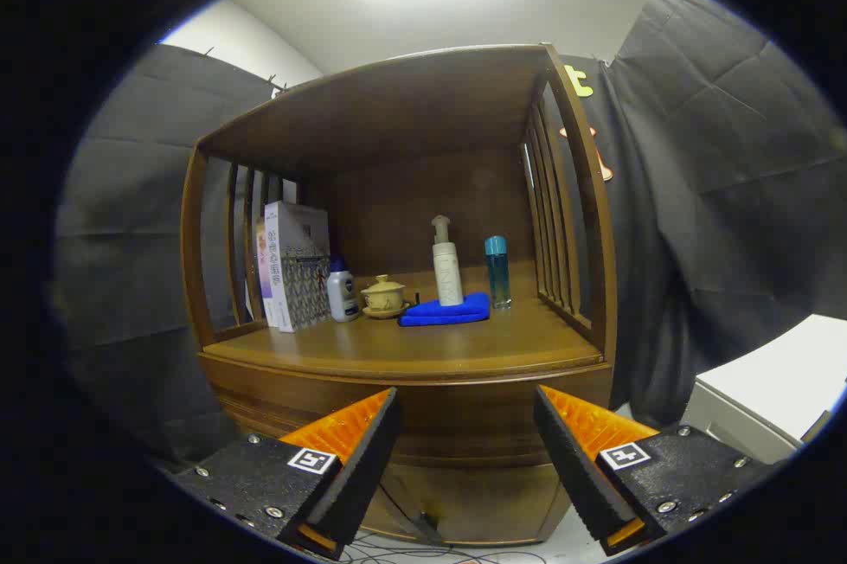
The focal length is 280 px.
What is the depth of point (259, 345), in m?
0.33
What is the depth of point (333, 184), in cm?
60.2
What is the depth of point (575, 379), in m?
0.21
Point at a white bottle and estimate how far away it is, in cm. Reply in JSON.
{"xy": [445, 261], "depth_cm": 50.3}
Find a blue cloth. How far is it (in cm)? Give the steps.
Pixel: (430, 313)
Opposite edges: (399, 320), (489, 304)
Size in pixels = √((489 − 399)² + (320 − 304)²) = 91 px
True size ≈ 14.1 cm
Distance = focal length × true size / size in pixels = 280 × 14.1 / 91 = 43.4 cm
